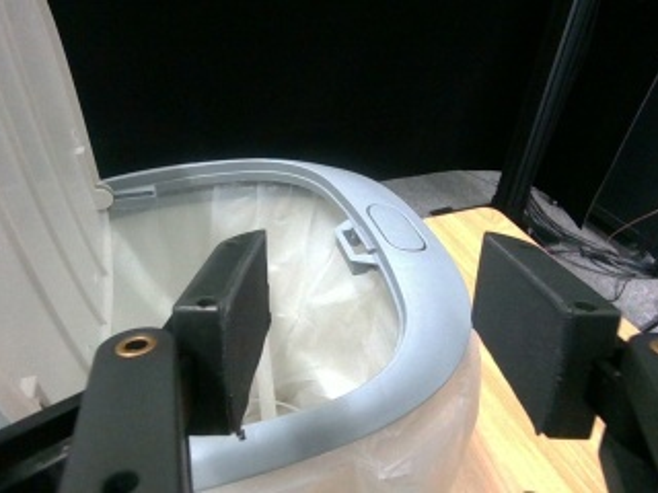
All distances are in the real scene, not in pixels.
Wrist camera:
| line length the spot at pixel [272, 346] to the spot at pixel [373, 101] | 1169 millimeters |
| the spot at pixel [258, 185] ↔ the spot at pixel [1, 204] distance | 164 millimeters |
| the spot at pixel [38, 105] depth value | 181 millimeters |
| the spot at pixel [1, 204]-the spot at pixel [373, 101] closer to camera | the spot at pixel [1, 204] |
| the spot at pixel [163, 74] → the spot at pixel [350, 257] length | 1102 millimeters |
| measured depth of the spot at pixel [272, 346] | 359 millimeters |
